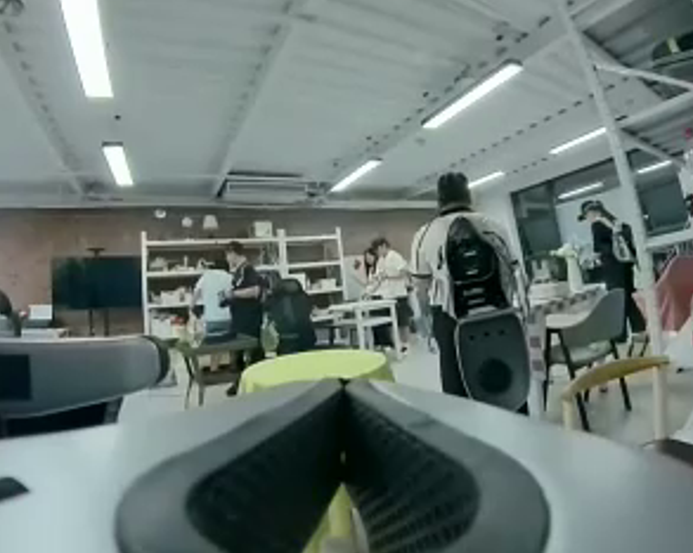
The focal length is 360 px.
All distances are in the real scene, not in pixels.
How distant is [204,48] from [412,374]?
3818 mm

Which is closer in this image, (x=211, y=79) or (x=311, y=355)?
(x=311, y=355)

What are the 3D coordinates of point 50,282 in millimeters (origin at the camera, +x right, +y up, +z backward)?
(-4126, -236, -4247)

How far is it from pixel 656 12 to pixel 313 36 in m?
2.31

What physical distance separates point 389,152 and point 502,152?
192.9cm

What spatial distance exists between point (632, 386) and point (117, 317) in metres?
5.92

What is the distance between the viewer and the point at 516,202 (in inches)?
220.72

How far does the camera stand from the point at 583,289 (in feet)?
7.43

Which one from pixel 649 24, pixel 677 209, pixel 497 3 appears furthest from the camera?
pixel 677 209

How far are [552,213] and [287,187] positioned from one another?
429.1cm

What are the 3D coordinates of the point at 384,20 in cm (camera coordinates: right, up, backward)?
(28.5, 193.6, -226.3)

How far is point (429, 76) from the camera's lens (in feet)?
10.23

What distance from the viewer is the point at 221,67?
260.6 cm

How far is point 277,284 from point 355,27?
260.6 centimetres

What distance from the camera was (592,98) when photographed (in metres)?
3.65

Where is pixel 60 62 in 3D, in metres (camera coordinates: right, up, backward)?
(-2.359, 1.619, -2.104)

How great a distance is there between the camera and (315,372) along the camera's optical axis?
1.42 meters

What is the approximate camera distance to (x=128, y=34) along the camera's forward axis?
2004mm

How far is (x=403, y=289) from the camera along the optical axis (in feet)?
16.69

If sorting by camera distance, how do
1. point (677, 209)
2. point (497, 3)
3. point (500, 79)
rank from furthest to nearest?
point (677, 209)
point (500, 79)
point (497, 3)

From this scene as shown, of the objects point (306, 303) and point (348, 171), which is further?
point (348, 171)

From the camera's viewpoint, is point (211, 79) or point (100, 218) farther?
point (100, 218)

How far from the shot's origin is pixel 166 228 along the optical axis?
515.0 cm
